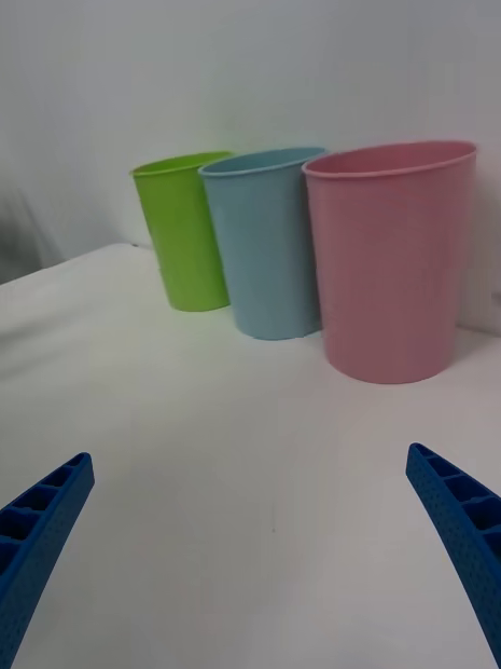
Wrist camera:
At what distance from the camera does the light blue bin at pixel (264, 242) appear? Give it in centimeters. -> 50.8 cm
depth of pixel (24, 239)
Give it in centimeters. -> 188.1 cm
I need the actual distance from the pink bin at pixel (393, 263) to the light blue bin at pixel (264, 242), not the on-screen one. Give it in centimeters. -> 16.9 cm
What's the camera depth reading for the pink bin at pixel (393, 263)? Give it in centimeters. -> 39.5 cm
